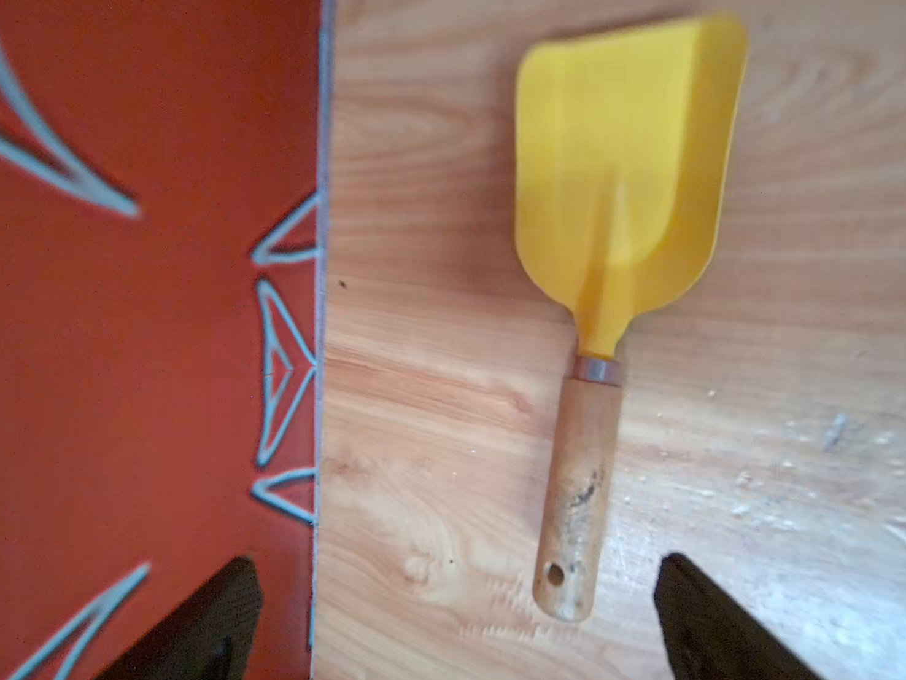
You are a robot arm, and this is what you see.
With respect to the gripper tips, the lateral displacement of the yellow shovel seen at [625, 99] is 60 mm right.
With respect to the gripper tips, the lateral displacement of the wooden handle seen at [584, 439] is 46 mm right.
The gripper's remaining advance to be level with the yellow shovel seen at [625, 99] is 103 mm.
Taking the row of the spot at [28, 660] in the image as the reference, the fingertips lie above it.
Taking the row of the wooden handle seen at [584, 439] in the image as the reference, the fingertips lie below it.
